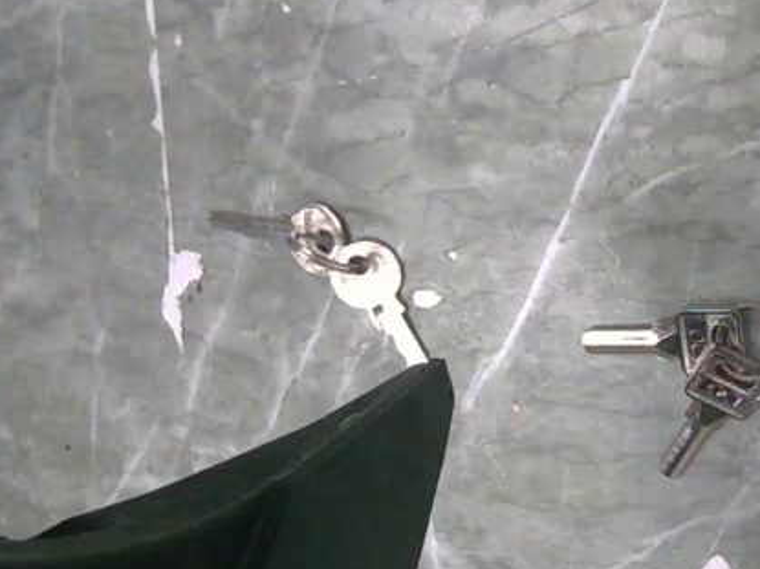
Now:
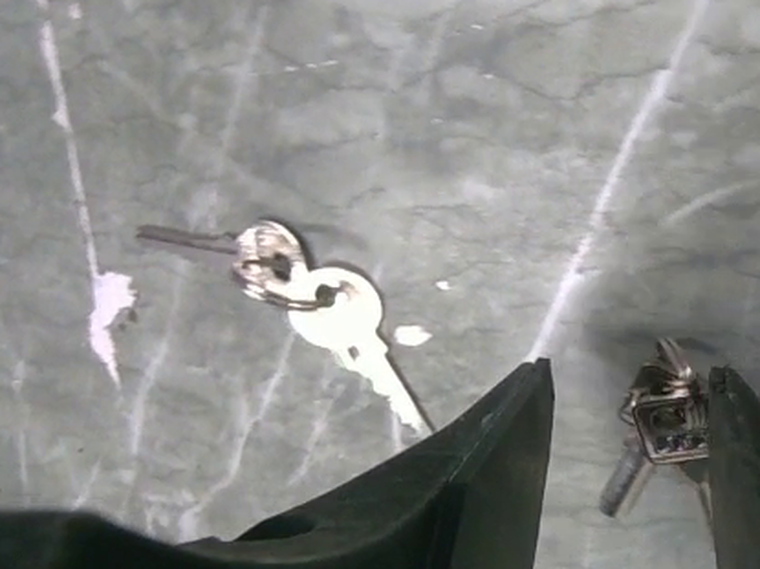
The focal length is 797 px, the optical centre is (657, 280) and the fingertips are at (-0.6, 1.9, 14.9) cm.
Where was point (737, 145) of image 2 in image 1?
[681, 137]
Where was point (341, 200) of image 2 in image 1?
[375, 186]
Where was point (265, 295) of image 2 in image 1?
[310, 265]
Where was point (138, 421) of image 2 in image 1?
[195, 381]
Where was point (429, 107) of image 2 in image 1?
[447, 110]
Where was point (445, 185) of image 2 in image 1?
[458, 173]
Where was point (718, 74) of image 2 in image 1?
[667, 82]
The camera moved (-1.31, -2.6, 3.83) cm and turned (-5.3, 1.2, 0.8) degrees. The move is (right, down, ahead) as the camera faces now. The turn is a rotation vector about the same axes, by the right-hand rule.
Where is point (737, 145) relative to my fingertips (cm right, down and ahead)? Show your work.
Match in image 1: (681, 137)
Lens distortion: small
Without the rotation = (681, 137) rotated by (5.3, -1.2, -0.8) degrees = (662, 59)
Shift in y = 59 - 145 = -86 px
Pixels from centre = 59 - 280 = -221 px
Depth = (focal length × move down - pixels from centre × move ahead) / shift = (797 × (-2.6) - (-221) × 3.83) / (-86) = (-2072.2 - (-846.43)) / (-86) = -1225.77 / (-86) = 14.3 cm
Right of the camera = (x - centre x) × depth / focal length = (737 - 657) × 14.3 / 797 = 1.4 cm
Down from the camera = (y - centre y) × depth / focal length = (145 - 280) × 14.3 / 797 = -2.4 cm
Offset = (right, down, depth) - fingertips = (1.4, -2.4, 14.3) - (-0.6, 1.9, 14.9) = (2.0, -4.3, -0.6) cm
Would the fingertips close on that exact spot? no
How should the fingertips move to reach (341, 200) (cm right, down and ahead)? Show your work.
Match in image 1: (375, 186)
Lens distortion: small
Without the rotation = (375, 186) rotated by (5.3, -1.2, -0.8) degrees = (350, 113)
Shift in y = 113 - 200 = -87 px
Pixels from centre = 113 - 280 = -167 px
Depth = (focal length × move down - pixels from centre × move ahead) / shift = (797 × (-2.6) - (-167) × 3.83) / (-87) = (-2072.2 - (-639.61)) / (-87) = -1432.59 / (-87) = 16.5 cm
Right of the camera = (x - centre x) × depth / focal length = (341 - 657) × 16.5 / 797 = -6.5 cm
Down from the camera = (y - centre y) × depth / focal length = (200 - 280) × 16.5 / 797 = -1.7 cm
Offset = (right, down, depth) - fingertips = (-6.5, -1.7, 16.5) - (-0.6, 1.9, 14.9) = (-5.9, -3.6, 1.6) cm
Would the fingertips close on that exact spot? no
